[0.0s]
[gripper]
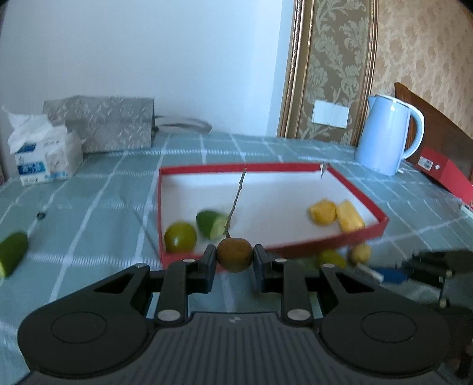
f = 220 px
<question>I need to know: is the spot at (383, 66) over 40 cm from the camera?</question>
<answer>yep</answer>
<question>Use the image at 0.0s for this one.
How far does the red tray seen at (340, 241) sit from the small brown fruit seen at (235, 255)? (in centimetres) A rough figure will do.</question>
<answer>approx 17 cm</answer>
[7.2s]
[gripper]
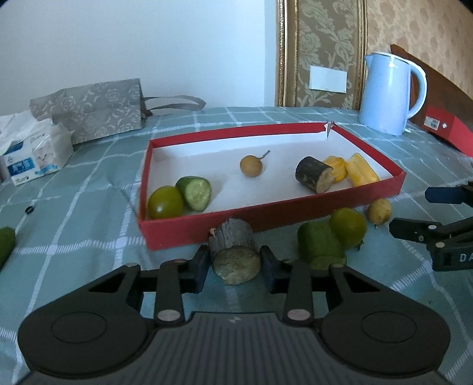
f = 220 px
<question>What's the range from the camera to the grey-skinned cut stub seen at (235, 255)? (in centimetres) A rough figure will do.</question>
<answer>13 cm, roughly.</answer>
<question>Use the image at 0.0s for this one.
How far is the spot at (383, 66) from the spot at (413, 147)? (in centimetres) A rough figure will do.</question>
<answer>It's about 54 cm.</answer>
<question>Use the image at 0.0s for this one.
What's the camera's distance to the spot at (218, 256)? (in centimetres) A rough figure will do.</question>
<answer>About 14 cm.</answer>
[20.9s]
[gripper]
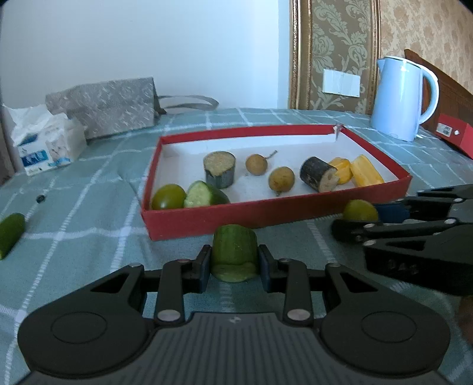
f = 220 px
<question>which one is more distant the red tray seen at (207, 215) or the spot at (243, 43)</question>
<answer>Looks like the spot at (243, 43).</answer>
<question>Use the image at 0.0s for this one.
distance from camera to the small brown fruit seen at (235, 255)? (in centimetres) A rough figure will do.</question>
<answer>14 cm, roughly.</answer>
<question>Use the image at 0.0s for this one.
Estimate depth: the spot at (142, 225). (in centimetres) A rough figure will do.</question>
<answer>Approximately 26 cm.</answer>
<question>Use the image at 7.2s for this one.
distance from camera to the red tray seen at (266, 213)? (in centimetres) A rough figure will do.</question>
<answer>18 cm.</answer>
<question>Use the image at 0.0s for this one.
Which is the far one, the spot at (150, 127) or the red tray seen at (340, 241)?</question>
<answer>The spot at (150, 127) is further away.</answer>
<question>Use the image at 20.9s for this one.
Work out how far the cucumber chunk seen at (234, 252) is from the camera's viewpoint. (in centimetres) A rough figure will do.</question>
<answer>13 cm from the camera.</answer>
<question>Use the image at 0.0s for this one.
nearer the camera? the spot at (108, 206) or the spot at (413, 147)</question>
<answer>The spot at (108, 206) sits closer.</answer>
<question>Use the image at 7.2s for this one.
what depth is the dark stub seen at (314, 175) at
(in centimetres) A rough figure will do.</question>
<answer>Roughly 23 cm.</answer>
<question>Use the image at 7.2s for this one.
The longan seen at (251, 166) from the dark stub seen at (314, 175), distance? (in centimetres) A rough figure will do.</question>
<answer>About 7 cm, straight-line.</answer>
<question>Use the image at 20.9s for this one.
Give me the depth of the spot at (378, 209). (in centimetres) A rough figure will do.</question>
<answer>Roughly 17 cm.</answer>
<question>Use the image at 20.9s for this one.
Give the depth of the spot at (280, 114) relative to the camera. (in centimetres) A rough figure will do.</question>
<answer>Somewhere near 56 cm.</answer>
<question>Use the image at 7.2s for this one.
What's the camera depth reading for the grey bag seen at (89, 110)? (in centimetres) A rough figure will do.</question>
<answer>38 cm or so.</answer>
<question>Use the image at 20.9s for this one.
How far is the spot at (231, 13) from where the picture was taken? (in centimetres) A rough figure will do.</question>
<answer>Maybe 57 cm.</answer>
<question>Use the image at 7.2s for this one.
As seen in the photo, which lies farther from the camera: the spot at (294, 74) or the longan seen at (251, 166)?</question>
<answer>The spot at (294, 74).</answer>
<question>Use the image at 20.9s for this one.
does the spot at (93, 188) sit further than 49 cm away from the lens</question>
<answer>nope</answer>
